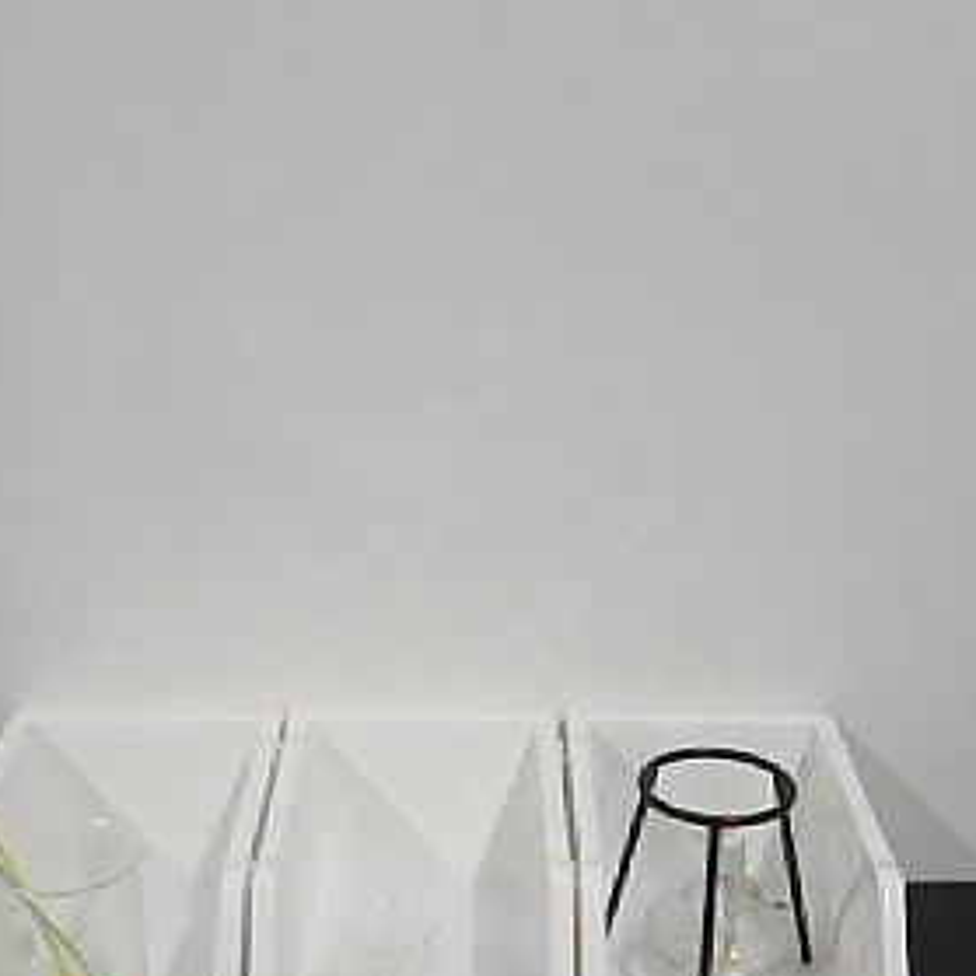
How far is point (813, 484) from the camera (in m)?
0.94
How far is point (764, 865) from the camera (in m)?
1.01
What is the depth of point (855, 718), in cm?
98.9
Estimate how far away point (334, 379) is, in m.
0.91
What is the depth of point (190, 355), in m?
0.91
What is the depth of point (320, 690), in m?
0.99
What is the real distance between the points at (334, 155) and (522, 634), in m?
0.28
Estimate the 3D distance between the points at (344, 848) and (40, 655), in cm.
20.7
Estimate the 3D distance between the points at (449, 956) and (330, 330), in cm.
34.5
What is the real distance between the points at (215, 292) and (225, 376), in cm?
4.3
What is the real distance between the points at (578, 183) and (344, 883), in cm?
41.8
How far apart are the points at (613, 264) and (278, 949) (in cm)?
39.0
